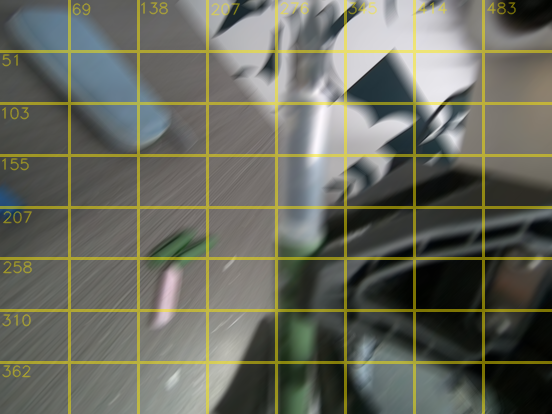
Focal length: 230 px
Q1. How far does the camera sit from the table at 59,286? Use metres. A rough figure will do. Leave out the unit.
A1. 0.23

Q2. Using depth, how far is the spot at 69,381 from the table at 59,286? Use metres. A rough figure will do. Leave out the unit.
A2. 0.07

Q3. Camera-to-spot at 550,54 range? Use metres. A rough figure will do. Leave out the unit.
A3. 0.06

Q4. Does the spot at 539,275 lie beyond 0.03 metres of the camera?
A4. Yes.

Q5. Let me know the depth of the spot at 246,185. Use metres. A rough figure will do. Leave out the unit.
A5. 0.44

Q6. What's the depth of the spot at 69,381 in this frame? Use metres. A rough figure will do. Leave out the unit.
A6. 0.21

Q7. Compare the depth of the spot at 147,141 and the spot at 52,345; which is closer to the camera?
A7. spot at 52,345

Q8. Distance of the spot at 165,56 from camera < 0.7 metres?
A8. Yes.

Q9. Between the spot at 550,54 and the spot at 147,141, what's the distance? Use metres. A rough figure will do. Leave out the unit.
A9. 0.36

